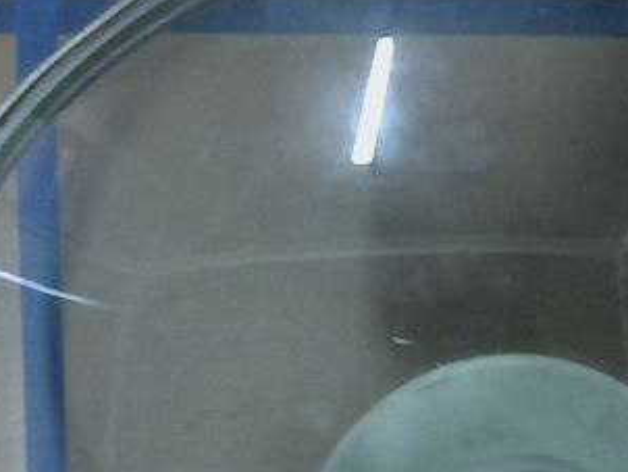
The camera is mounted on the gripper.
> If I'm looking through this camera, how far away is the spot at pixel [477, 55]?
Approximately 23 cm.
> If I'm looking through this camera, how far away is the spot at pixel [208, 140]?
Approximately 24 cm.
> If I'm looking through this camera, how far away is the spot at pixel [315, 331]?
Approximately 24 cm.
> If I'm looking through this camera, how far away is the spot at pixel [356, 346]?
Approximately 24 cm.
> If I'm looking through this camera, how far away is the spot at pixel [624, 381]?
Approximately 23 cm.
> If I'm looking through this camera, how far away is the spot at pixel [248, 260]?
Approximately 24 cm.
